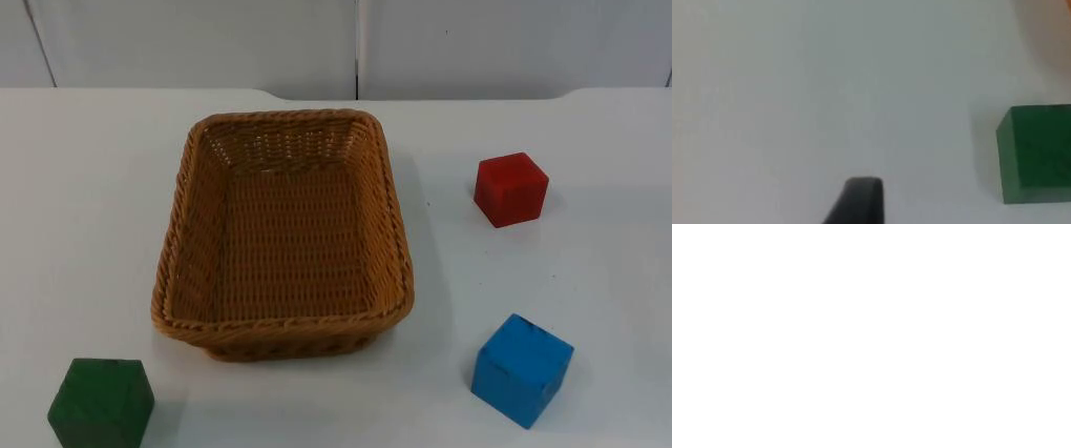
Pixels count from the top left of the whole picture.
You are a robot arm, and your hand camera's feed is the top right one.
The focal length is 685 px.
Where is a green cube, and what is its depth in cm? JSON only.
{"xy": [1050, 152], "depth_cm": 39.2}
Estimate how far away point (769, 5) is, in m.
0.476
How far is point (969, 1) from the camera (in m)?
0.485
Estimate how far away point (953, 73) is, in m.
0.462
